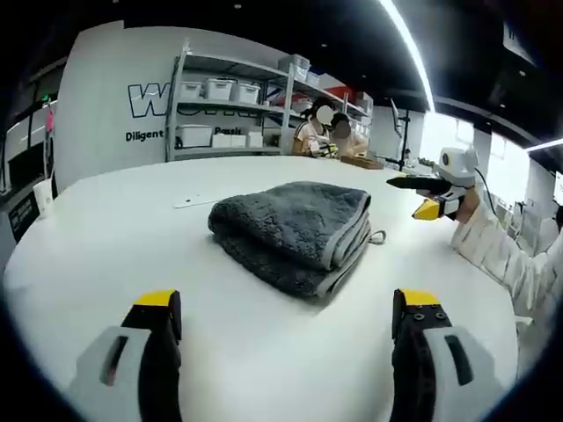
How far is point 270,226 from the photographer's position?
0.580 ft

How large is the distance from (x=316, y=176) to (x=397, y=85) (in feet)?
16.515

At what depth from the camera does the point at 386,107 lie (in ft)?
16.031

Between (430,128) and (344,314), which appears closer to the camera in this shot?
(344,314)

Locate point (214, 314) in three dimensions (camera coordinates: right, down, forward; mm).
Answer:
(-57, 83, 126)

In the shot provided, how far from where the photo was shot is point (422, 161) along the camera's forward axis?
2531 mm

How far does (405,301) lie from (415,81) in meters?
5.065

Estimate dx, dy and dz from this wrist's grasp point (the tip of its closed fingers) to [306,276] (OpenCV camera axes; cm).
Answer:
(2.1, 0.5, 2.8)

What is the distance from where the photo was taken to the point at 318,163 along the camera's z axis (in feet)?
3.631

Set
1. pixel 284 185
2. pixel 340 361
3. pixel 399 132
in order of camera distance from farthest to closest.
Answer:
pixel 399 132, pixel 284 185, pixel 340 361

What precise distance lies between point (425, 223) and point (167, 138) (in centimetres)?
264.3

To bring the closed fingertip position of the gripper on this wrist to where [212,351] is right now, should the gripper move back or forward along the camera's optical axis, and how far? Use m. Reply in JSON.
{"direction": "back", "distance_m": 0.030}

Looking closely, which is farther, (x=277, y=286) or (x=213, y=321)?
(x=277, y=286)

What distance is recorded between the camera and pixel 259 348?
0.341ft

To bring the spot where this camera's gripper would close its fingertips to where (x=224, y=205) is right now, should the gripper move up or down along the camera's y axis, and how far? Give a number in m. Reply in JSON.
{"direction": "up", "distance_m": 0.057}

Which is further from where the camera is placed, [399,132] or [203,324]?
[399,132]

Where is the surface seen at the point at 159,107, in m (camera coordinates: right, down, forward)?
(-1.604, -1.328, 1.703)

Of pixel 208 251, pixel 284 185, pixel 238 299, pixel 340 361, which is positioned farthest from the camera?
pixel 284 185

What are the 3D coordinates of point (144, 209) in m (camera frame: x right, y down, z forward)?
(-0.262, -0.003, 0.275)

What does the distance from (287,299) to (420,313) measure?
0.113 metres

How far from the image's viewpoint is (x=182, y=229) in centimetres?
24.0

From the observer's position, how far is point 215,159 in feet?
2.871

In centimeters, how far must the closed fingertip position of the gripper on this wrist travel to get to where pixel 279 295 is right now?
4.1

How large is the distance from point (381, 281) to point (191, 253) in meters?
0.220

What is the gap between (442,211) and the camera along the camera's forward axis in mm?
212

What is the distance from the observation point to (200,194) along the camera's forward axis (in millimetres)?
372

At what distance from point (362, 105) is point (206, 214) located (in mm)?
5342
